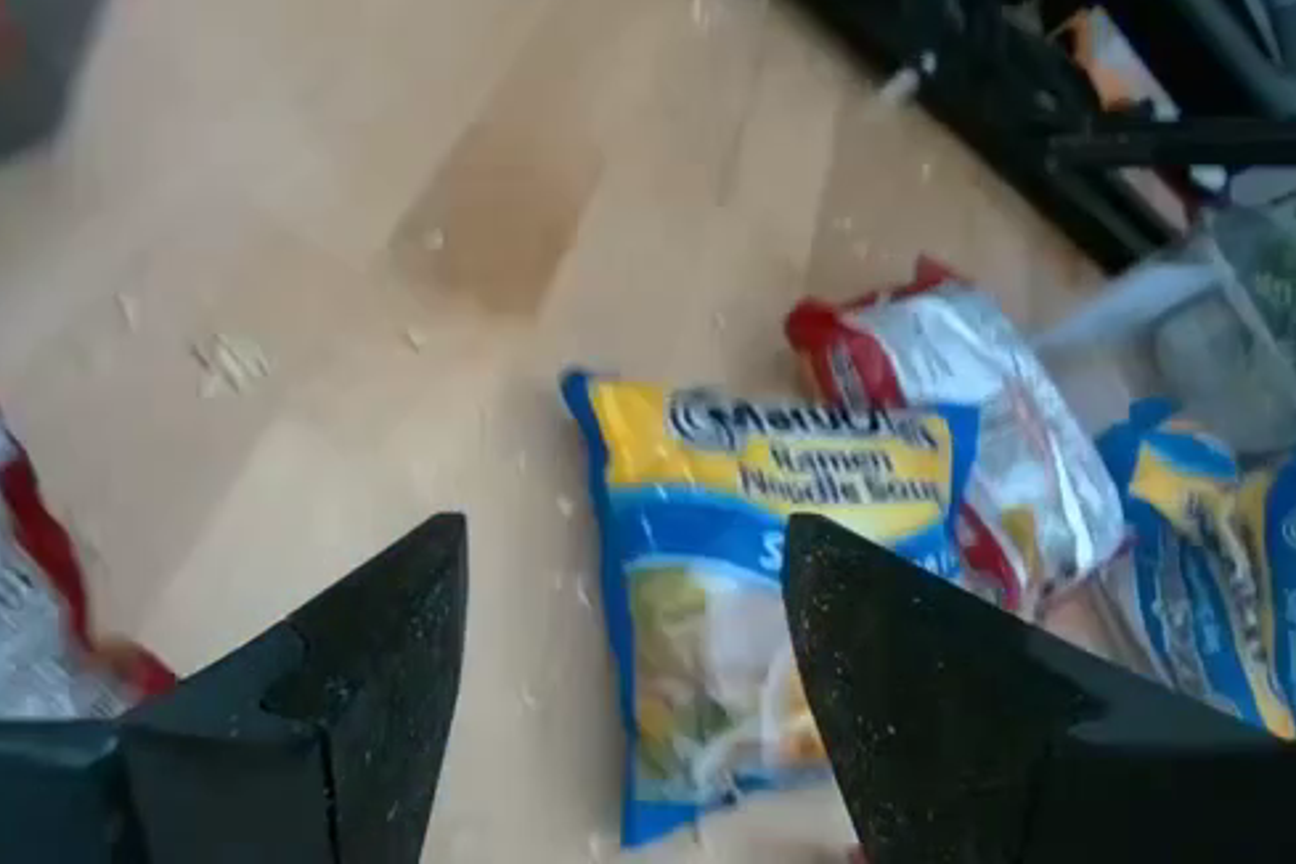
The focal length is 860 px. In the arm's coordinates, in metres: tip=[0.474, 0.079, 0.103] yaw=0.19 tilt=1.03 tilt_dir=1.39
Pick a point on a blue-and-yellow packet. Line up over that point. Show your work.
Blue-and-yellow packet: at (714, 462)
Spot straight below the gripper: (331, 713)
Offset right in the picture ≈ 0.084 m
Offset up in the picture ≈ 0.067 m
Picture right, in the arm's axes = (cos(yaw), sin(yaw)) = (cos(0.19), sin(0.19)) = (0.982, 0.189)
Picture up, in the arm's axes = (-sin(yaw), cos(yaw)) = (-0.189, 0.982)
Move = offset right * picture right + offset up * picture up = 0.084 * (0.982, 0.189) + 0.067 * (-0.189, 0.982) = (0.070, 0.082) m
Goal = tip + move = (0.474, 0.079) + (0.070, 0.082) = (0.544, 0.161) m
Distance to move = sqrt(0.070^2 + 0.082^2) = 0.108 m
Lined up before moving (within 0.02 m)? 0.108 >= 0.02, so no
